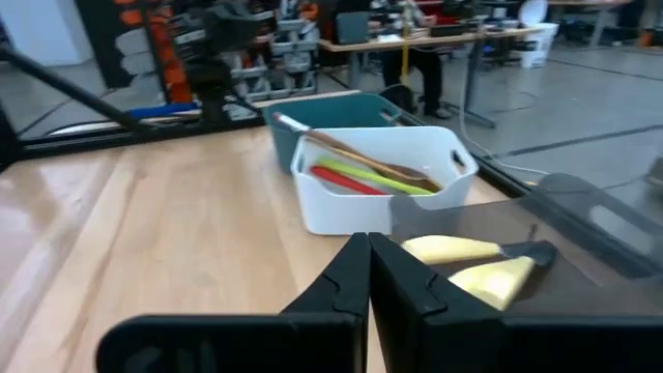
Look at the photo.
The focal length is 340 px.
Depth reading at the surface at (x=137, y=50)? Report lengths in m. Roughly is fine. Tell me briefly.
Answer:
Looking through the camera, the surface at (x=137, y=50) is about 2.3 m away.
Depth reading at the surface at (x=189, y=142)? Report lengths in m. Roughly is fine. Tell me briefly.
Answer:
Looking through the camera, the surface at (x=189, y=142) is about 0.6 m away.
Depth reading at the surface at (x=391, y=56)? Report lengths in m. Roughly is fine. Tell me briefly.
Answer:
Looking through the camera, the surface at (x=391, y=56) is about 2.6 m away.
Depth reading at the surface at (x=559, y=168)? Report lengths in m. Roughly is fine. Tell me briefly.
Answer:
Looking through the camera, the surface at (x=559, y=168) is about 2.3 m away.
